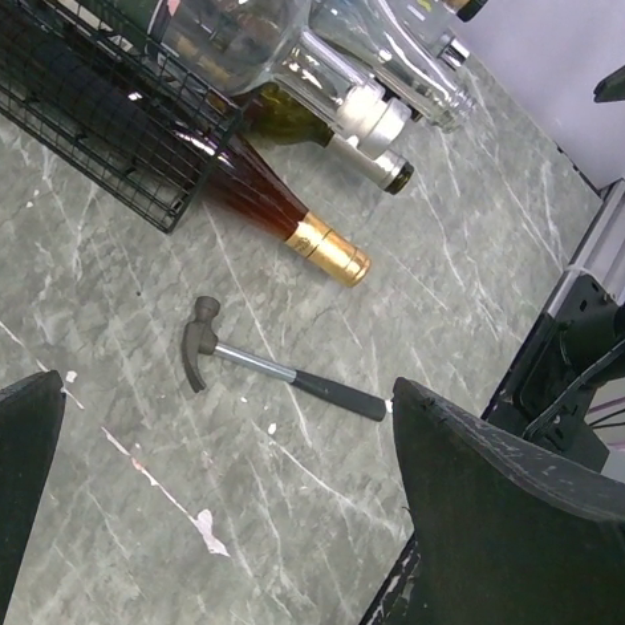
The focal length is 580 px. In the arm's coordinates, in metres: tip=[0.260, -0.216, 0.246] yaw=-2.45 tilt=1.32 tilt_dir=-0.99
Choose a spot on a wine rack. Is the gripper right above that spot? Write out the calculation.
Wine rack: pixel (104, 153)
Going straight down, the gripper lands at: (90, 489)
Error right in the picture ≈ -0.021 m (as if seen from straight overhead; perspective puts the point's pixel right of the landing spot)
Error up in the picture ≈ 0.225 m
Picture right, in the arm's axes = (cos(yaw), sin(yaw)) = (cos(-2.45), sin(-2.45)) = (-0.770, -0.638)
Picture up, in the arm's axes = (-sin(yaw), cos(yaw)) = (0.638, -0.770)
Move = error right * picture right + error up * picture up = -0.021 * (-0.770, -0.638) + 0.225 * (0.638, -0.770) = (0.160, -0.160) m
Goal = tip + move = (0.260, -0.216) + (0.160, -0.160) = (0.420, -0.376) m
Distance to move = sqrt(0.160^2 + (-0.160)^2) = 0.226 m
Lined up (within 0.02 m)? 0.226 >= 0.02, so no
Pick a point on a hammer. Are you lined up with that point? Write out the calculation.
Hammer: pixel (361, 404)
Going straight down, the gripper lands at: (90, 489)
Error right in the picture ≈ 0.192 m
Error up in the picture ≈ 0.073 m
Picture right, in the arm's axes = (cos(yaw), sin(yaw)) = (cos(-2.45), sin(-2.45)) = (-0.770, -0.638)
Picture up, in the arm's axes = (-sin(yaw), cos(yaw)) = (0.638, -0.770)
Move = error right * picture right + error up * picture up = 0.192 * (-0.770, -0.638) + 0.073 * (0.638, -0.770) = (-0.101, -0.179) m
Goal = tip + move = (0.260, -0.216) + (-0.101, -0.179) = (0.159, -0.395) m
Distance to move = sqrt((-0.101)^2 + (-0.179)^2) = 0.206 m
Lined up (within 0.02 m)? 0.206 >= 0.02, so no
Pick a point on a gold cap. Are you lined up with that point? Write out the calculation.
Gold cap: pixel (315, 239)
Going straight down, the gripper lands at: (90, 489)
Error right in the picture ≈ 0.129 m
Error up in the picture ≈ 0.175 m
Picture right, in the arm's axes = (cos(yaw), sin(yaw)) = (cos(-2.45), sin(-2.45)) = (-0.770, -0.638)
Picture up, in the arm's axes = (-sin(yaw), cos(yaw)) = (0.638, -0.770)
Move = error right * picture right + error up * picture up = 0.129 * (-0.770, -0.638) + 0.175 * (0.638, -0.770) = (0.012, -0.217) m
Goal = tip + move = (0.260, -0.216) + (0.012, -0.217) = (0.272, -0.433) m
Distance to move = sqrt(0.012^2 + (-0.217)^2) = 0.217 m
Lined up (within 0.02 m)? 0.217 >= 0.02, so no
